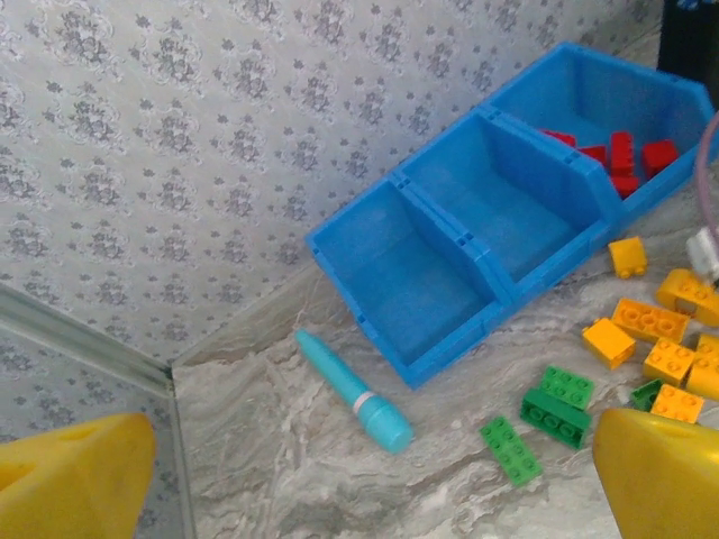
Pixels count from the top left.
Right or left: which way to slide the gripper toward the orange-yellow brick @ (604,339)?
Right

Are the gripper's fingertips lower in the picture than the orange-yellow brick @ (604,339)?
Yes

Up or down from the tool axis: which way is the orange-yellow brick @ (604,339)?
Down

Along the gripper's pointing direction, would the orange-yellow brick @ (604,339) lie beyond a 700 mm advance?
No

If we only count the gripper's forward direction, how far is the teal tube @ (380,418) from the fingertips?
Approximately 30.7 cm

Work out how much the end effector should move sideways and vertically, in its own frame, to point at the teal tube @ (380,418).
Right: 1.2 cm / down: 29.2 cm

